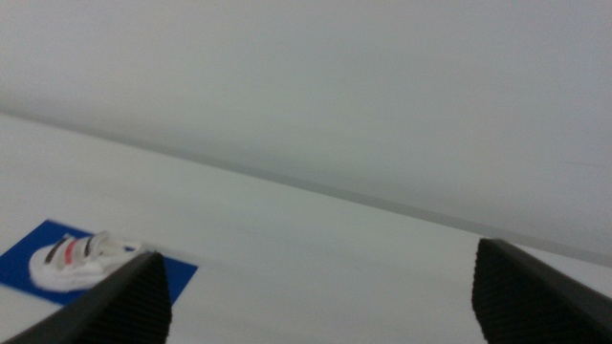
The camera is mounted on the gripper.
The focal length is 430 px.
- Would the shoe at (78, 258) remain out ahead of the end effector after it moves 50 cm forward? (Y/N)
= N.
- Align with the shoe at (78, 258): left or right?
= left
